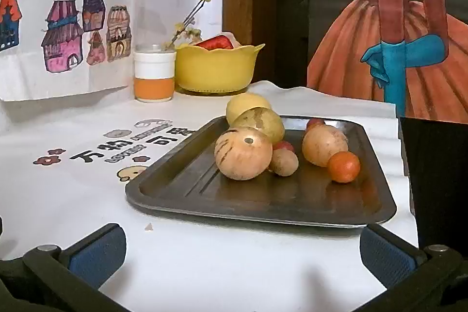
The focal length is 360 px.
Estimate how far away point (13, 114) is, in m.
0.45
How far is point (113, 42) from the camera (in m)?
0.61
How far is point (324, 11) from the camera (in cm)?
100.1
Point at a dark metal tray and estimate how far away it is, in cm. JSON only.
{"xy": [185, 182], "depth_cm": 32.6}
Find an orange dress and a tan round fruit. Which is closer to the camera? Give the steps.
Orange dress: pixel (455, 90), depth: about 93.5 cm
Tan round fruit: pixel (242, 149), depth: about 31.7 cm
Depths: 31.7 < 93.5
Closer: tan round fruit
